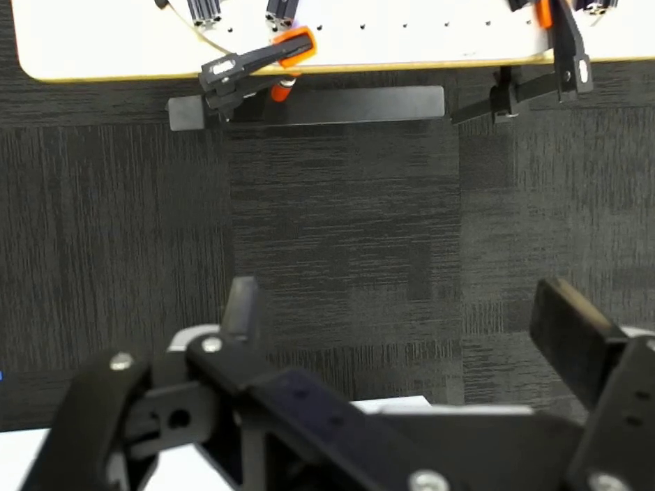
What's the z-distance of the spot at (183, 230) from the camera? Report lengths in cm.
I'd estimate 134.4 centimetres.
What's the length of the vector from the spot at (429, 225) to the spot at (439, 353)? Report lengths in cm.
Around 37.0 centimetres.
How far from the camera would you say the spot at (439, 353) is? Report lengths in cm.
Roughly 148.0 centimetres.
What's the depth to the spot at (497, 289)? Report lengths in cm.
148.6 centimetres.
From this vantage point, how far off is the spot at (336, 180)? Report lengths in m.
The camera is 1.389 metres from the spot at (336, 180).
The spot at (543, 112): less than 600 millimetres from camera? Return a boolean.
False
